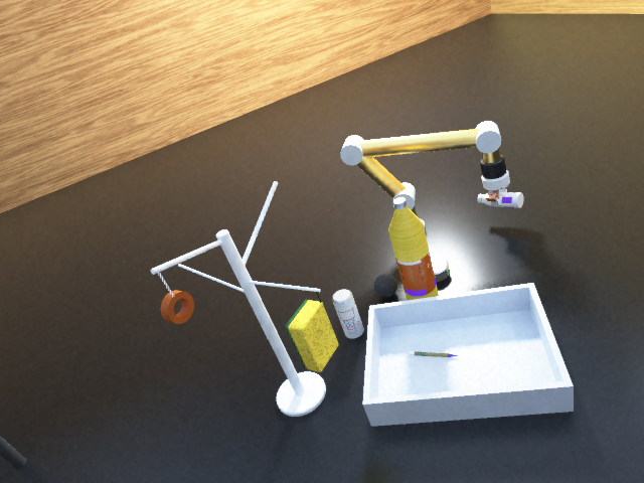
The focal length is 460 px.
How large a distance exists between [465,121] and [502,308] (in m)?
1.31

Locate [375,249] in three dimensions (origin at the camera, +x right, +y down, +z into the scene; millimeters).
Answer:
(179, 25, 1536)

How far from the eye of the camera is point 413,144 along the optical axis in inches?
52.86

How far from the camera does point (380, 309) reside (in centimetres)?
118.4

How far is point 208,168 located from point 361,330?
181.4 cm

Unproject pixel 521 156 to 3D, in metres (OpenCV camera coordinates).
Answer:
(0.761, -0.324, 1.754)

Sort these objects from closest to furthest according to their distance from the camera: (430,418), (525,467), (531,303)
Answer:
(525,467), (430,418), (531,303)

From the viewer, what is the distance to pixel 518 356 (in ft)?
3.35

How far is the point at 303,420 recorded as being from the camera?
1.06 m

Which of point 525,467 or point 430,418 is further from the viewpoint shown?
point 430,418

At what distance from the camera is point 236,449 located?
1.05m

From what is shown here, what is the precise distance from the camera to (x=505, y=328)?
1.10 metres

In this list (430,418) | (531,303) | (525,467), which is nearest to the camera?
(525,467)

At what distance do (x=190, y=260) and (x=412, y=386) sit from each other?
1.12 meters

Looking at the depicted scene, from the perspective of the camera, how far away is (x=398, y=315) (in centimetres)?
118.8

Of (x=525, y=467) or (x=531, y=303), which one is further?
(x=531, y=303)

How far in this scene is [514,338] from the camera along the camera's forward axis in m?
1.06

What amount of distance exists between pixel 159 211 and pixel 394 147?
4.835 ft

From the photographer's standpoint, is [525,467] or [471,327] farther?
[471,327]

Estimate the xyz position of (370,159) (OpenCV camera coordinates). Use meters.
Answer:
(0.149, -0.249, 1.408)

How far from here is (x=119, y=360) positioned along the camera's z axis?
1.45 meters

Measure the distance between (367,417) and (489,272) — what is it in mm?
555

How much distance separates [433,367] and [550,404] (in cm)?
26.0
